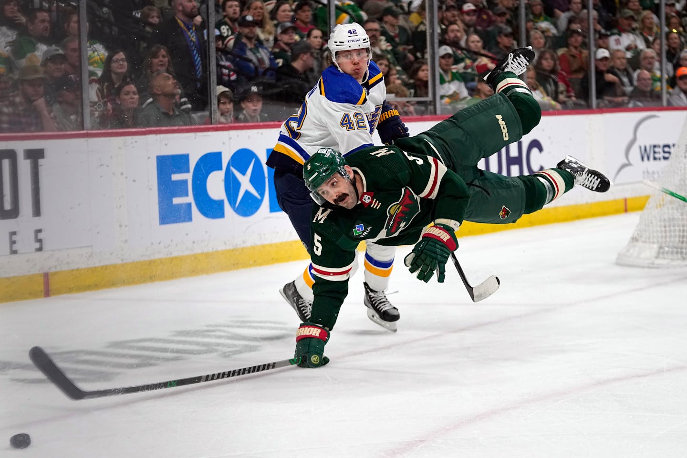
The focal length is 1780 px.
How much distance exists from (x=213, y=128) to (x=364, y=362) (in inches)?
198

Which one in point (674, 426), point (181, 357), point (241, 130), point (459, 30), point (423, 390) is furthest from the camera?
point (459, 30)

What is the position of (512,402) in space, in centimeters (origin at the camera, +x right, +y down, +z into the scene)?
(50, 51, 527)

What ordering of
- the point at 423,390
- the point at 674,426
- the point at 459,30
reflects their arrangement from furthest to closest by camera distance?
the point at 459,30
the point at 423,390
the point at 674,426

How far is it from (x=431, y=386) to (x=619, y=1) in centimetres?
1241

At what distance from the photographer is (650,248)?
1014 cm

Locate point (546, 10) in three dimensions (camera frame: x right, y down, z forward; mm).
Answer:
(1867, -2003, 16344)

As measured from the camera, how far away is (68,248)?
9828 millimetres

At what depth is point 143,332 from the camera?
792 cm

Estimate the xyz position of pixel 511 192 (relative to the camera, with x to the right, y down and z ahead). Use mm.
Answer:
(647, -143, 6875)

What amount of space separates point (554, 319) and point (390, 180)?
208cm

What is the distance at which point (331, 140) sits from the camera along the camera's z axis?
23.2 ft

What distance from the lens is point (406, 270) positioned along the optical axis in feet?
36.0

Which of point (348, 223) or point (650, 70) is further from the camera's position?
point (650, 70)

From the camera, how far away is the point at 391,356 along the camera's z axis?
21.9 feet

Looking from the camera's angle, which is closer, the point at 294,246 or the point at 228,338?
the point at 228,338

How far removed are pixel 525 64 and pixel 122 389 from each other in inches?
113

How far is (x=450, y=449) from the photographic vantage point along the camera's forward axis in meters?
4.46

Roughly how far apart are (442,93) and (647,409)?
9.65 metres

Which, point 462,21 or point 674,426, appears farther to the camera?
point 462,21

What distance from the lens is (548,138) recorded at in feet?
50.4

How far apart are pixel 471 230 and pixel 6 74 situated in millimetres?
5378

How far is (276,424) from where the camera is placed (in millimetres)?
5031
